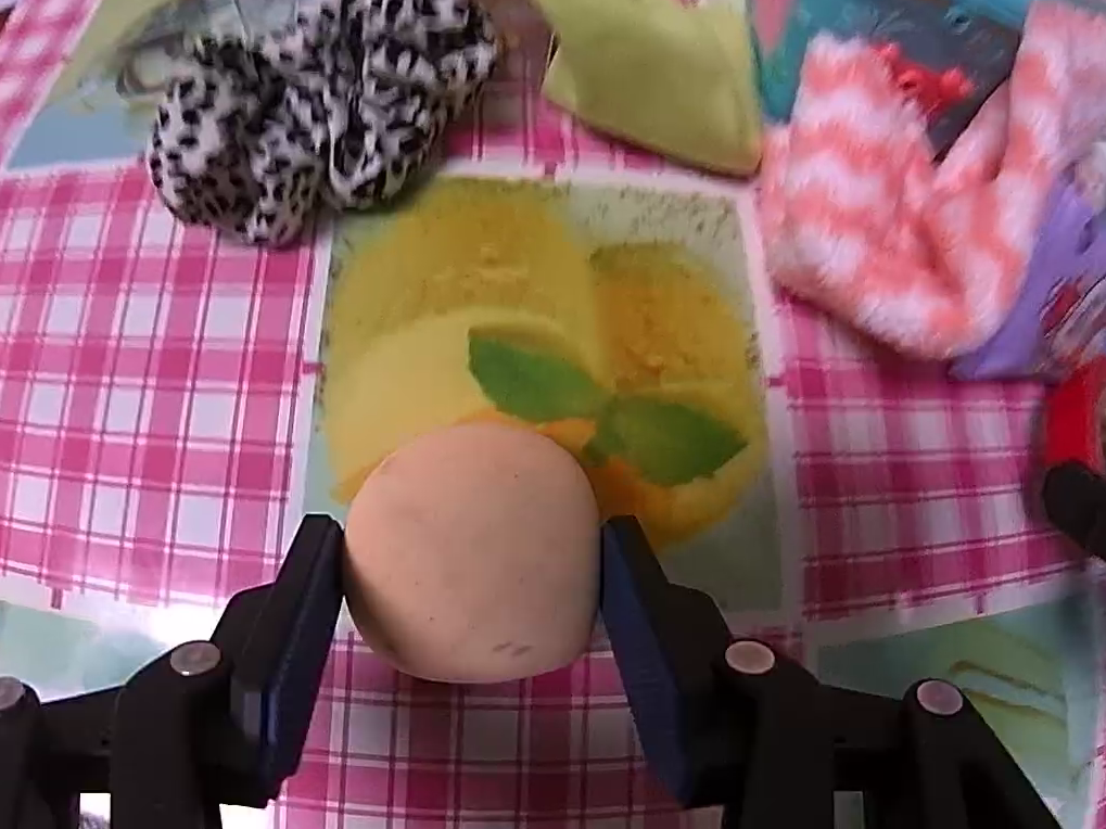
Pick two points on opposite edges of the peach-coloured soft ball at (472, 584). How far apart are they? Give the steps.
Physical size ≈ 4.7 cm
Edge pixels: (472, 422), (472, 684)
Size in pixels = 684 - 422 = 262 px
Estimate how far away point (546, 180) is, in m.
0.180
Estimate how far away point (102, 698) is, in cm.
7.1
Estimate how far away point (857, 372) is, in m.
0.161
